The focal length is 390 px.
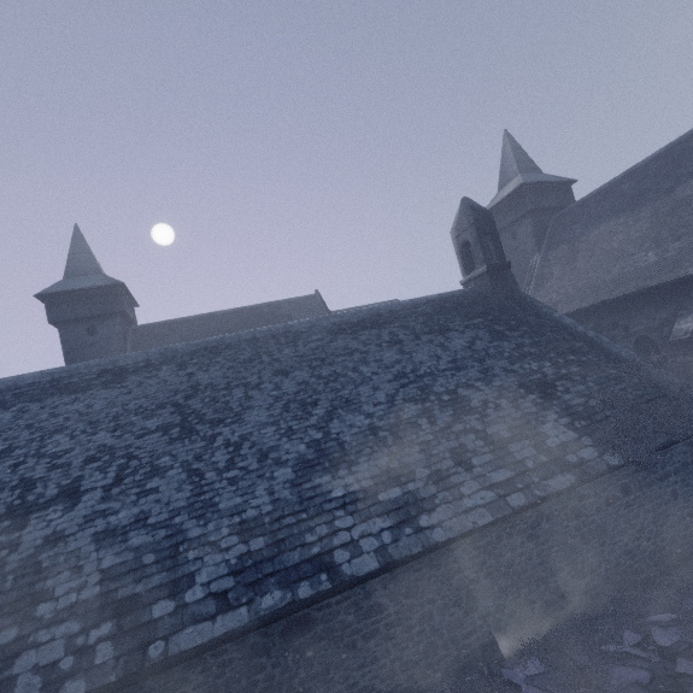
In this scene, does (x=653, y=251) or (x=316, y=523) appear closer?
(x=316, y=523)

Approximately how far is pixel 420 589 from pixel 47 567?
7054 mm

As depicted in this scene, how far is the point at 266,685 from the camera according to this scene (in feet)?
21.1

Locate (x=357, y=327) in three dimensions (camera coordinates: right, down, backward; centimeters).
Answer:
(41, -68, -1426)

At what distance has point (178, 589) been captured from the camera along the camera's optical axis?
6781 millimetres

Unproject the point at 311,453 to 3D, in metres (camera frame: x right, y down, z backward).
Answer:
(-0.85, 2.63, -9.32)

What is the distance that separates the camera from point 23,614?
644cm

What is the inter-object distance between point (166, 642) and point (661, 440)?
11938 mm

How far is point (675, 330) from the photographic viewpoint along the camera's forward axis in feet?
47.4

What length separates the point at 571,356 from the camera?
12.9 metres

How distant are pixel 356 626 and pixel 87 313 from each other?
2237cm

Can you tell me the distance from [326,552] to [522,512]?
14.7 ft

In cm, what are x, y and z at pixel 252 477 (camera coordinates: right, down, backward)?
(-215, 302, -873)

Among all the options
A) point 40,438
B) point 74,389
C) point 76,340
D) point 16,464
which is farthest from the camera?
point 76,340

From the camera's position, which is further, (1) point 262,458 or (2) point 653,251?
(2) point 653,251

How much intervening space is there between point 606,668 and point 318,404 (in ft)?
25.9

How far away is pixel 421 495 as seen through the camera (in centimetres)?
843

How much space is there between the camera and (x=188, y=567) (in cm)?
711

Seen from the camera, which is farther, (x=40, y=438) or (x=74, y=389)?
(x=74, y=389)

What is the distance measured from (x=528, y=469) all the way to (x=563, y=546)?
180cm

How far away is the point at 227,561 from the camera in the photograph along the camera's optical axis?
23.7 feet

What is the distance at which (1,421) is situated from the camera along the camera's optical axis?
1035cm

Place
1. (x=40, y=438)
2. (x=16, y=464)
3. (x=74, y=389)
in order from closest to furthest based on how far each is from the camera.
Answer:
(x=16, y=464) → (x=40, y=438) → (x=74, y=389)
